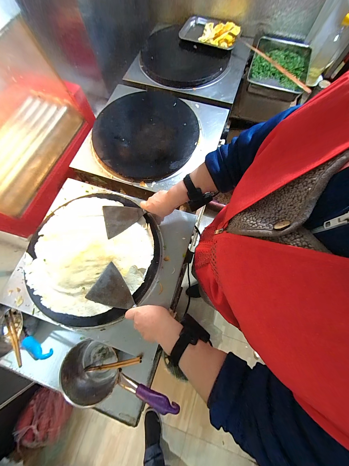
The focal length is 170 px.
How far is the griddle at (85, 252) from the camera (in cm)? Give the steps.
Edge pixels: (25, 260), (162, 260)
True size ≈ 41.4 cm
Size in the image = 162 - 25 = 137 px
Depth = focal length * true size / size in the image = 170 * 41.4 / 137 = 51.4 cm
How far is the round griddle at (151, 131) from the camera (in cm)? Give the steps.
Edge pixels: (91, 136), (199, 136)
True size ≈ 41.2 cm
Size in the image = 199 - 91 = 108 px
Depth = focal length * true size / size in the image = 170 * 41.2 / 108 = 64.9 cm
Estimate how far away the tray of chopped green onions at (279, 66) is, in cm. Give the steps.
Edge pixels: (244, 40), (310, 93)
True size ≈ 37.5 cm
Size in the image = sqrt((310 - 244)^2 + (93 - 40)^2) = 85 px
Depth = focal length * true size / size in the image = 170 * 37.5 / 85 = 75.0 cm
